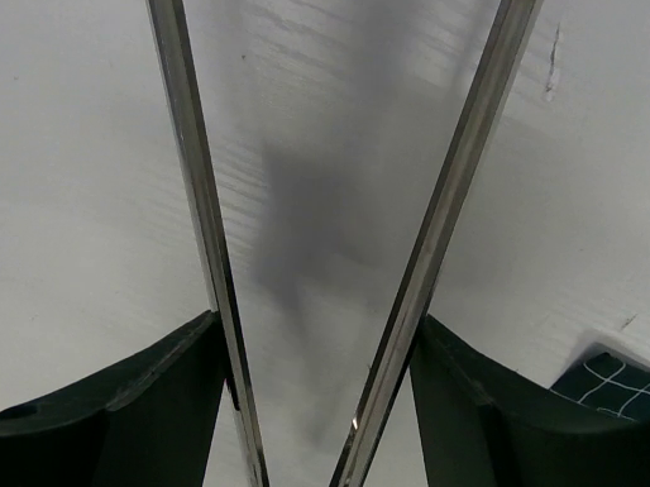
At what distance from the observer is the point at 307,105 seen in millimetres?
146

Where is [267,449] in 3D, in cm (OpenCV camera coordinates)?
(-2.4, 8.5, 20.0)

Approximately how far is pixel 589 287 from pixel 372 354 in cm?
7.7

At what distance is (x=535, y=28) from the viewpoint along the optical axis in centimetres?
13.2

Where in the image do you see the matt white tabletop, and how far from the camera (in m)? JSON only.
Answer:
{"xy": [52, 144], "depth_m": 0.158}

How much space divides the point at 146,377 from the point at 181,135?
3.32 inches

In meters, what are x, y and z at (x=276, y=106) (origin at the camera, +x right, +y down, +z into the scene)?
(-0.014, -0.040, 0.147)

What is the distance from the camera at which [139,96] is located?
0.15 m

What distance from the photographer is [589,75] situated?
0.14m

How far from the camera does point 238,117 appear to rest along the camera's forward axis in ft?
0.49

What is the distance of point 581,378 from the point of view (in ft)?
0.55

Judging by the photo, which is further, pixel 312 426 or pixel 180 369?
pixel 312 426

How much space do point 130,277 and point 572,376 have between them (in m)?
0.16

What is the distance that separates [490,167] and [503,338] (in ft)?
0.20

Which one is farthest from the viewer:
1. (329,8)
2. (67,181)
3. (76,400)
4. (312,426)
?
(312,426)

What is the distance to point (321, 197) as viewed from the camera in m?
0.16

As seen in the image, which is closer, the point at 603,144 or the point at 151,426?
the point at 151,426

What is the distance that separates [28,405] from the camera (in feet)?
0.26
